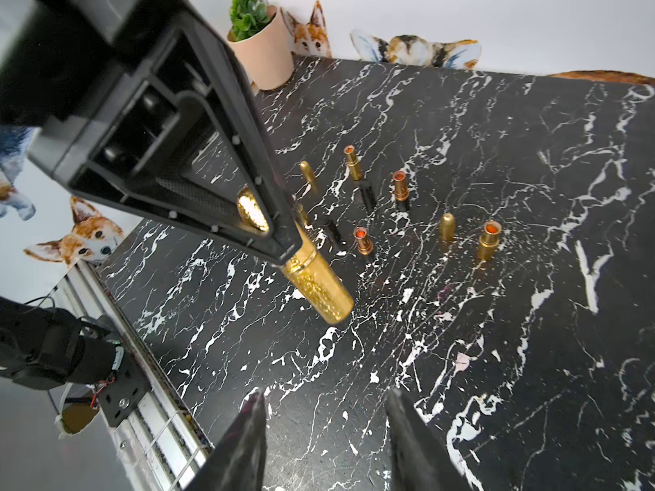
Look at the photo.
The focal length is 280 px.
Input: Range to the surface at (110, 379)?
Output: approx. 430 mm
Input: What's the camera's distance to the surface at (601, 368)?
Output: approx. 263 mm
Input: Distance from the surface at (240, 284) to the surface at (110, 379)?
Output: approx. 241 mm
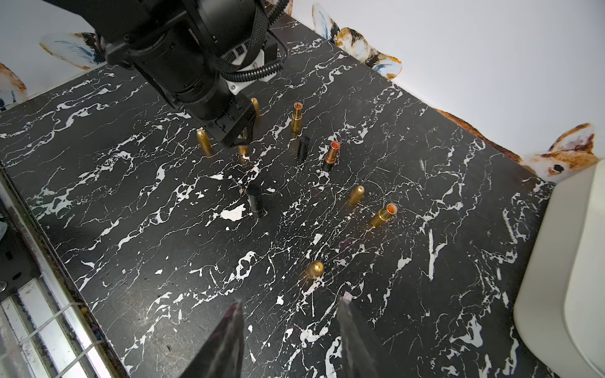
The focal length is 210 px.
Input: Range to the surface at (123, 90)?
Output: approx. 452 mm
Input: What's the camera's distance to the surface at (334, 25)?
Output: approx. 579 mm
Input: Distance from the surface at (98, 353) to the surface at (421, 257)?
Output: approx. 475 mm
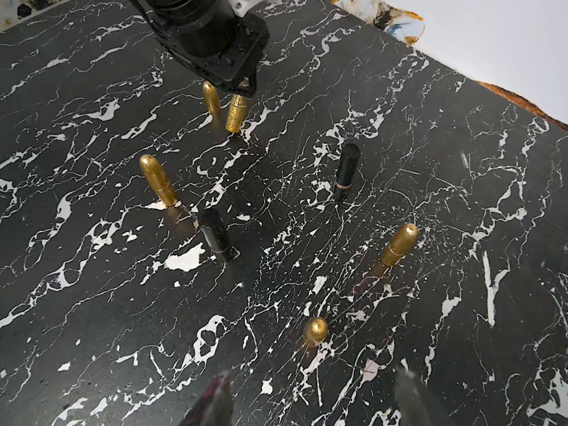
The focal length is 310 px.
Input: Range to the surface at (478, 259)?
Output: approx. 336 mm
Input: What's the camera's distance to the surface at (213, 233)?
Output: approx. 283 mm
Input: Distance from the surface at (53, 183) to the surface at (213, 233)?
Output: approx. 234 mm
